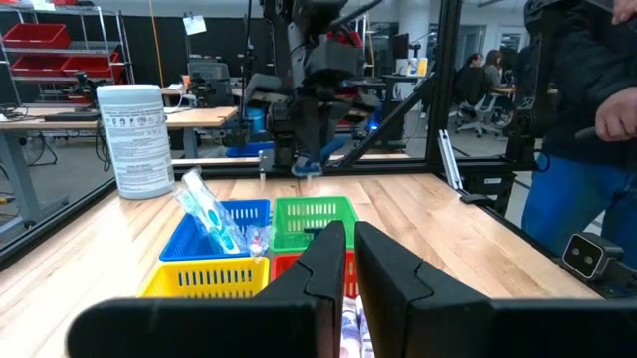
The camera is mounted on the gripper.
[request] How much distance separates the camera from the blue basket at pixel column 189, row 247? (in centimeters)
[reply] about 38.8 centimeters
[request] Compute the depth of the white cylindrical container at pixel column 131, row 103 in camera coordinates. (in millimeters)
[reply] about 573 millimeters
